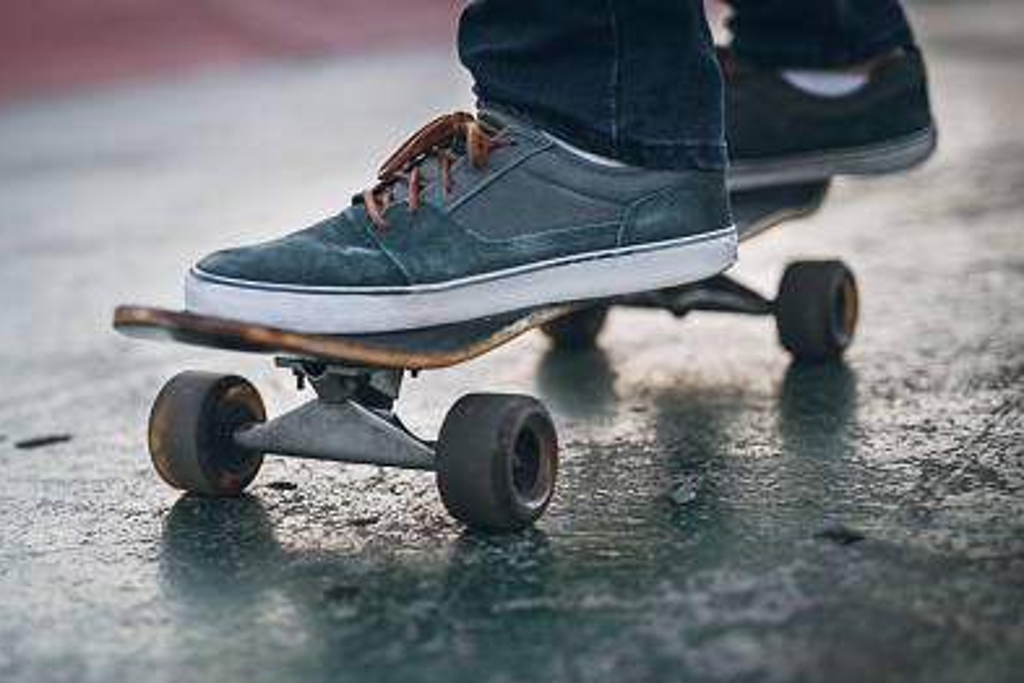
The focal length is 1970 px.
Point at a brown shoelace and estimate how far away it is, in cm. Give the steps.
Pixel: (426, 149)
Opposite edges: (366, 204), (488, 123)
Size in pixels = √((488 - 366)² + (204 - 123)²) = 146 px
Actual size ≈ 7.2 cm
Depth = focal length · actual size / size in pixels = 1970 · 7.2 / 146 = 97.2 cm
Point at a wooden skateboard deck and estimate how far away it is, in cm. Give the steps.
Pixel: (431, 340)
Opposite edges: (118, 329), (816, 209)
Size in pixels = √((816 - 118)² + (329 - 209)²) = 708 px
Actual size ≈ 32.7 cm
Depth = focal length · actual size / size in pixels = 1970 · 32.7 / 708 = 91.0 cm
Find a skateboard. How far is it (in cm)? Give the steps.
Pixel: (478, 428)
Opposite edges: (149, 444), (853, 298)
Size in pixels = √((853 - 149)² + (444 - 298)²) = 719 px
Actual size ≈ 34.1 cm
Depth = focal length · actual size / size in pixels = 1970 · 34.1 / 719 = 93.4 cm
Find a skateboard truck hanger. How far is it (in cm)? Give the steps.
Pixel: (342, 421)
Opposite edges: (235, 431), (433, 447)
Size in pixels = √((433 - 235)² + (447 - 431)²) = 199 px
Actual size ≈ 9.4 cm
Depth = focal length · actual size / size in pixels = 1970 · 9.4 / 199 = 93.1 cm
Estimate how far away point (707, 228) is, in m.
0.99
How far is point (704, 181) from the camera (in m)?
0.99
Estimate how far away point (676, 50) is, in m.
0.98
